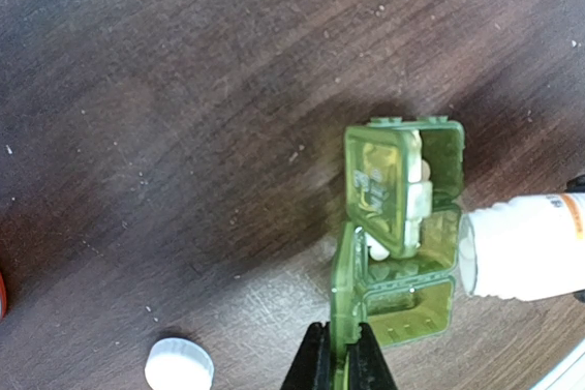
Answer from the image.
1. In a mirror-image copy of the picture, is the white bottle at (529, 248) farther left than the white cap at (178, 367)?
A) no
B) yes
B)
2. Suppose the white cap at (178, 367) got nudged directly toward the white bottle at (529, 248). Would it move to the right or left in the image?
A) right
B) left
A)
